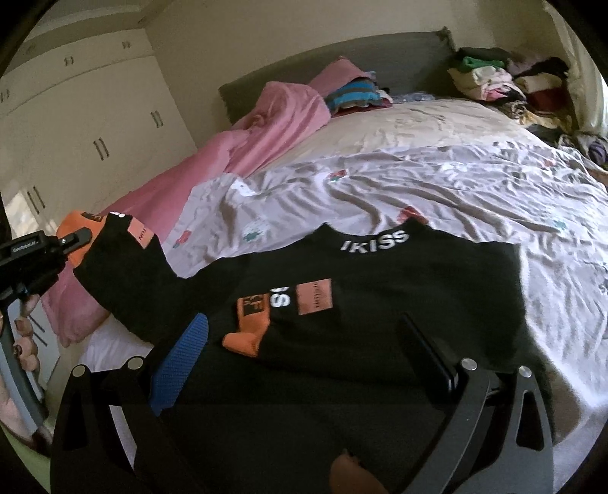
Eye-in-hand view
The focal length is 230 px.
For the log: distance between the spot at pixel [219, 113] and the patterned sheet at [456, 182]? No need to be exact.
99 inches
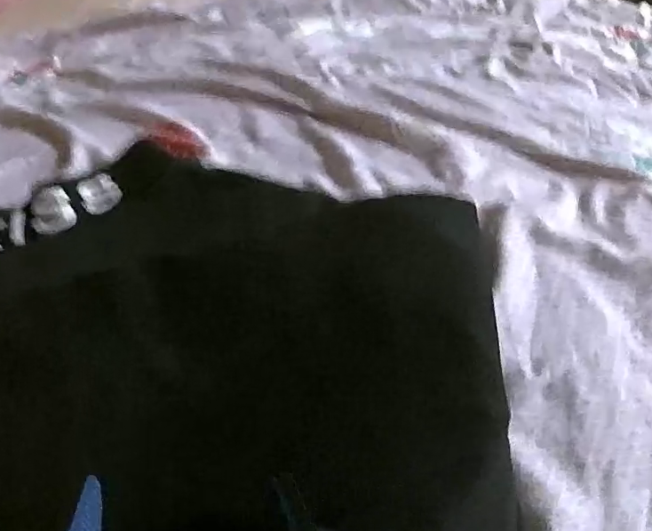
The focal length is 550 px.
For the log: distance between the spot at pixel [406, 207] and the spot at pixel [496, 428]? No need to be exact.
4 inches
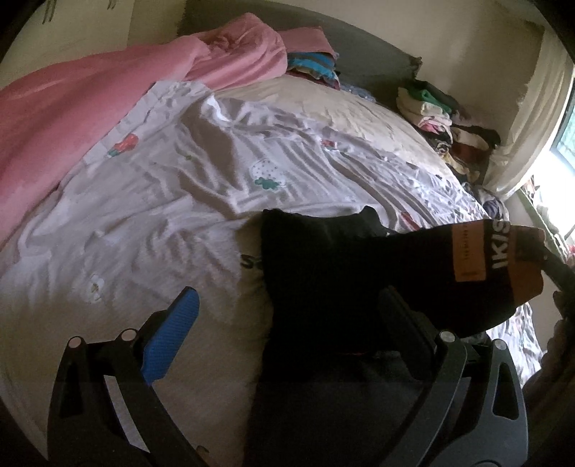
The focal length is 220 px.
For the log: distance between the spot at pixel [260, 84] and the spot at pixel [335, 97]? No need to be exact.
18 inches
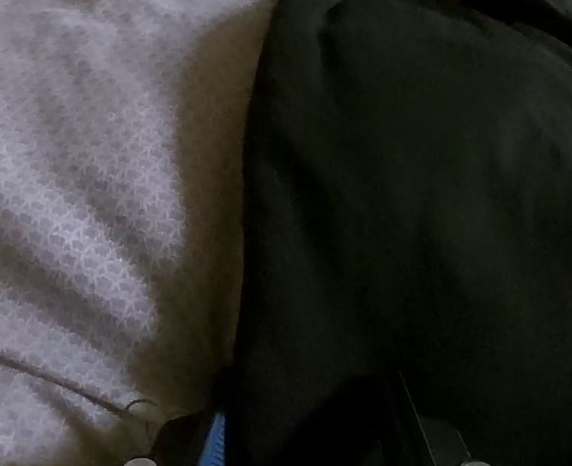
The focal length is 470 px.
For the log: distance between the spot at pixel [81, 160] and the black T-shirt at [497, 184]? No need to be exact.
5 inches
